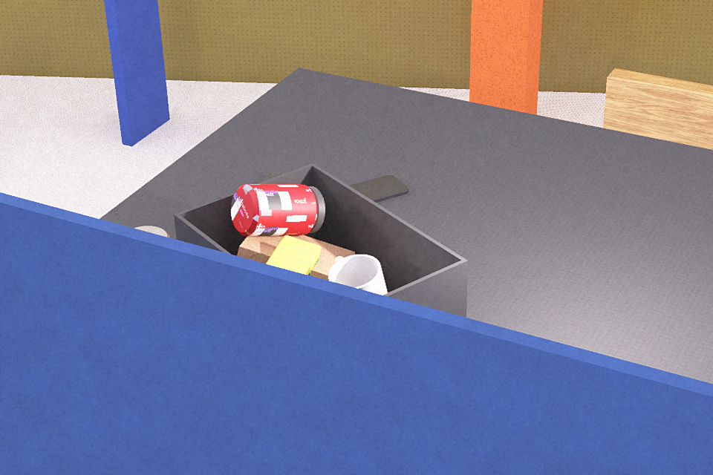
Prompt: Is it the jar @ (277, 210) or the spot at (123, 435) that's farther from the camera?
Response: jar @ (277, 210)

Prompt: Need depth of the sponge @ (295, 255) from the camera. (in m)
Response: 2.0

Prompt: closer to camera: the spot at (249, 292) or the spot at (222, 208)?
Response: spot at (249, 292)

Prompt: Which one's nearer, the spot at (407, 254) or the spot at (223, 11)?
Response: spot at (407, 254)

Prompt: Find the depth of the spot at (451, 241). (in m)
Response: 2.3

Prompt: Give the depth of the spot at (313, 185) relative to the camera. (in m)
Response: 2.2

